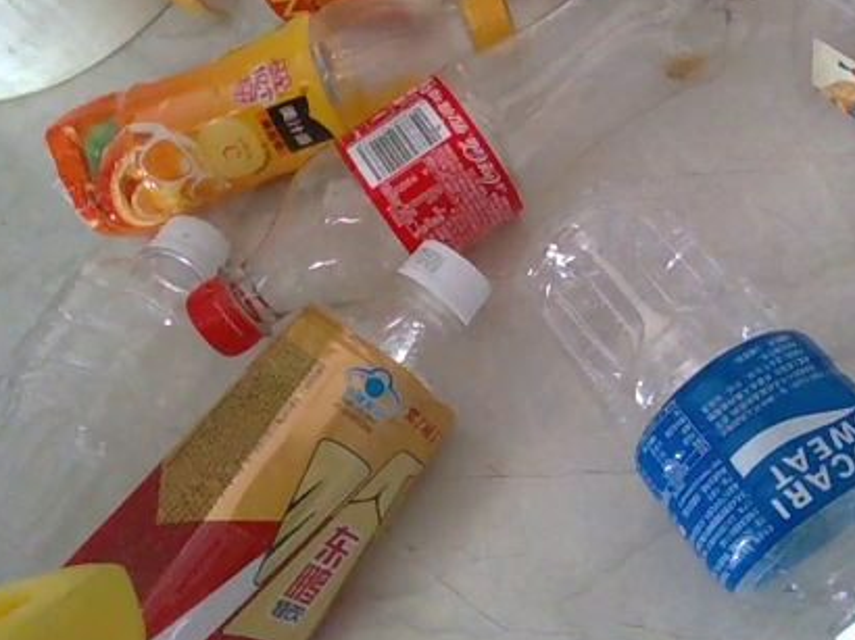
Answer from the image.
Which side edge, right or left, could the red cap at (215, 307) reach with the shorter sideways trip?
left
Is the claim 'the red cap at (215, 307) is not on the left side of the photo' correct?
no
